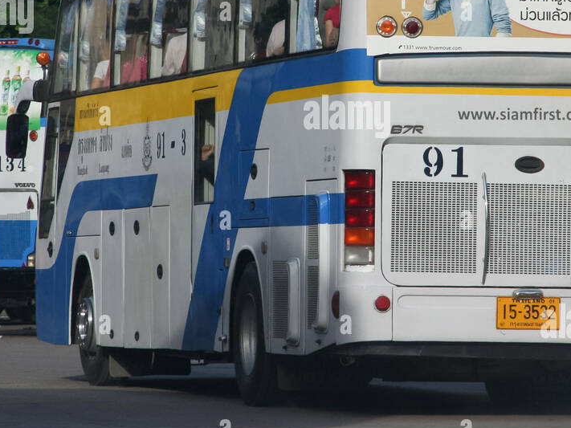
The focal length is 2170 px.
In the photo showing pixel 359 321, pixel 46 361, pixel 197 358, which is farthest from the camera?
pixel 46 361

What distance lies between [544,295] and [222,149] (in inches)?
130

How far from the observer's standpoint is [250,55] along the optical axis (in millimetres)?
16409

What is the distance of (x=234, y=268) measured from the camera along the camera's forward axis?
1668cm

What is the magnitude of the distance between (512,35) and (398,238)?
62.8 inches

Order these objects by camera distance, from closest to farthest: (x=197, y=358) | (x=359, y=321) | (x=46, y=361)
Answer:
(x=359, y=321) < (x=197, y=358) < (x=46, y=361)

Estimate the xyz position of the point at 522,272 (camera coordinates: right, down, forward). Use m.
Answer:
(1.62, 0.40, 14.82)

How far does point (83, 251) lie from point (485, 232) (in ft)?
20.8

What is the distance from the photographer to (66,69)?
20.8 meters

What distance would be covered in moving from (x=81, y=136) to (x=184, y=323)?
10.6 feet

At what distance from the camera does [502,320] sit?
14.7m

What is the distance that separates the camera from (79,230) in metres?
20.4

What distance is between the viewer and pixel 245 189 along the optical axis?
16532mm

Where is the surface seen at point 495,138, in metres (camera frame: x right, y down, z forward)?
(1.44, -0.52, 14.85)

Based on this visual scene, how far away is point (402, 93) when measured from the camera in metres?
14.7

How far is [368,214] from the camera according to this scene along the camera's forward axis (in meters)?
14.7

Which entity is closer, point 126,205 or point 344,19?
point 344,19

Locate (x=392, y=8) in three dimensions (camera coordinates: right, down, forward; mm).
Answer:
(723, -1392, 14664)

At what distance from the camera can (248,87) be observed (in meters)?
16.4

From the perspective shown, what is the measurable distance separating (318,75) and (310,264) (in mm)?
1318

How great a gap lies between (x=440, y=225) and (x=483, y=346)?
0.88 meters

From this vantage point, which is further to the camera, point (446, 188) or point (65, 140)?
point (65, 140)

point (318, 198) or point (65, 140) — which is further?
point (65, 140)
